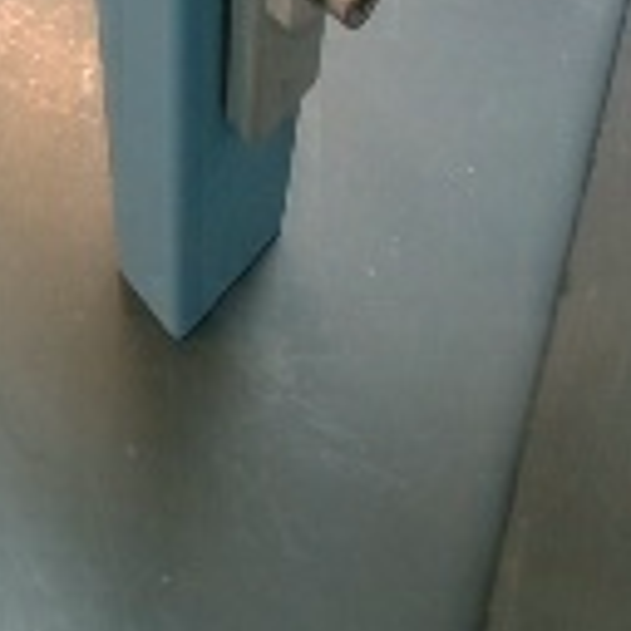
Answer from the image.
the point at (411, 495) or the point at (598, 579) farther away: the point at (411, 495)
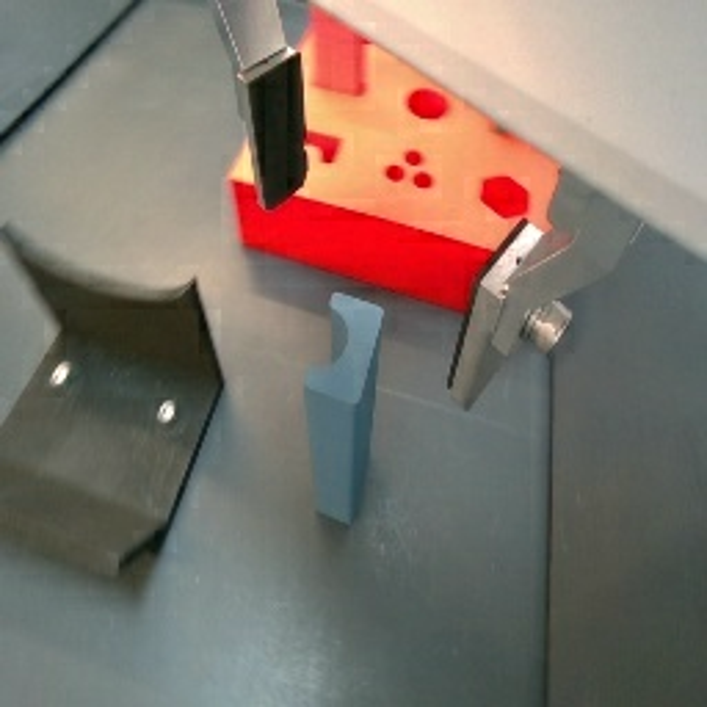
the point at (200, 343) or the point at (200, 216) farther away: the point at (200, 216)
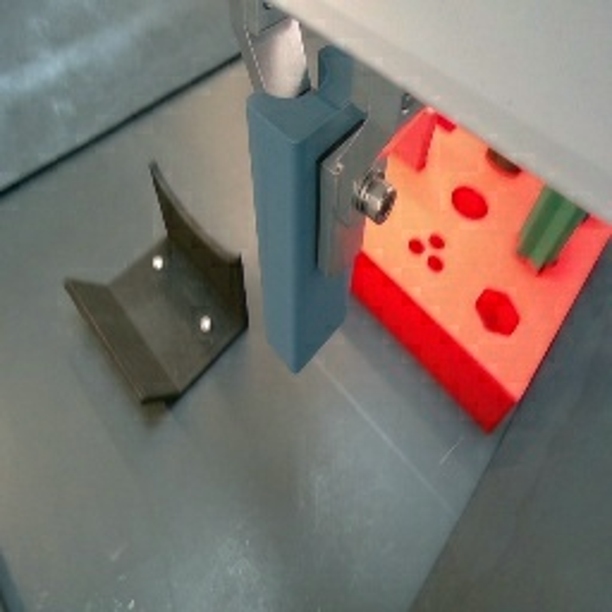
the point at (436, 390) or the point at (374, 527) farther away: the point at (436, 390)
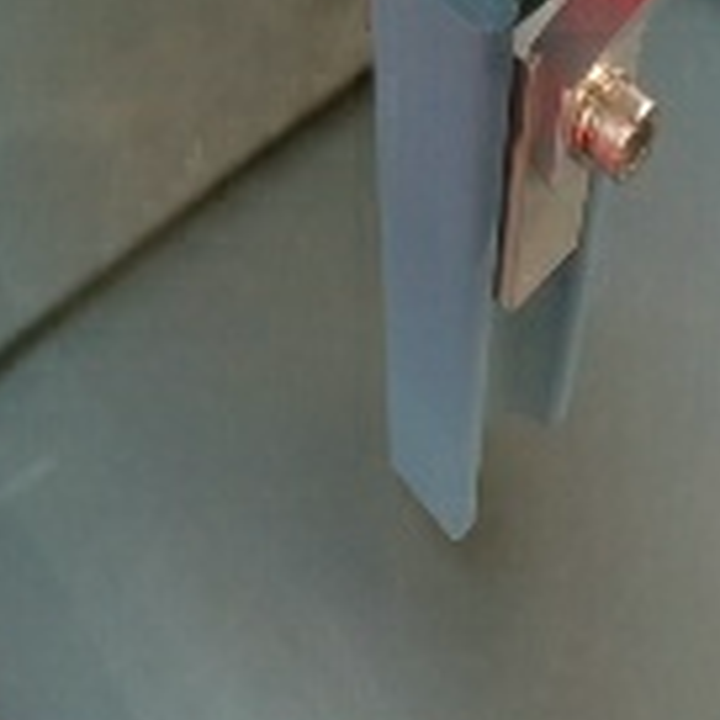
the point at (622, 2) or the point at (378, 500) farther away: the point at (378, 500)
